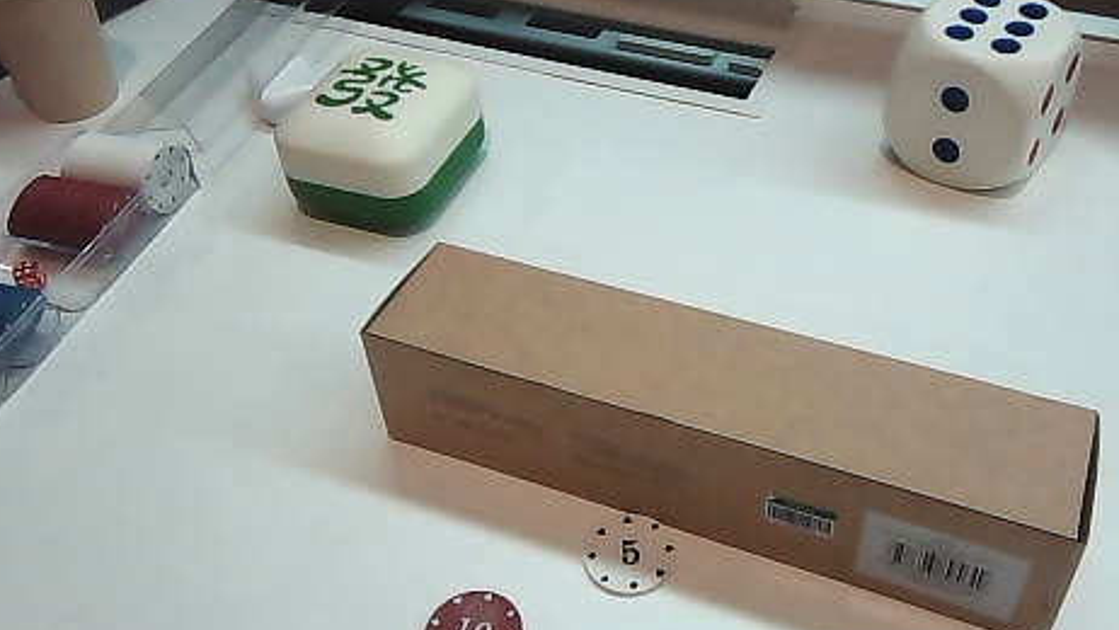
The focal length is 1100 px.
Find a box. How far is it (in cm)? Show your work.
Position in the image: (924, 485)
Endpoints: (371, 319), (1085, 533)
Size in the image = √((1085 - 371)² + (533 - 319)²) = 745 px
True size ≈ 29.0 cm
Depth = focal length · true size / size in the image = 1100 · 29.0 / 745 = 42.8 cm
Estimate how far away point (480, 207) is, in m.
0.62
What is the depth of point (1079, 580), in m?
0.44
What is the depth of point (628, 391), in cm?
43.3
